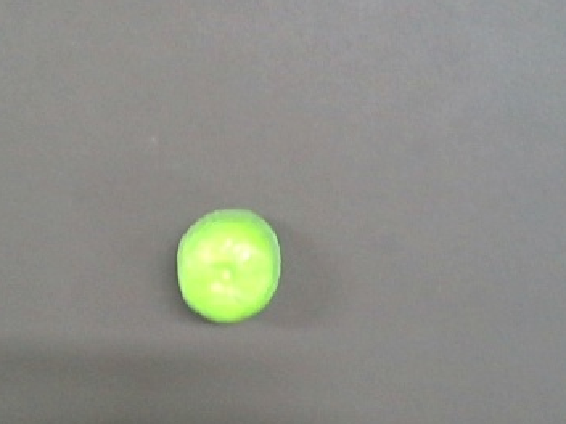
Euclidean the point at (95, 270)–the point at (217, 161) (m): 0.121
the point at (217, 161) z-depth (m): 0.444
dist the point at (306, 277) to the point at (23, 138) (m): 0.228
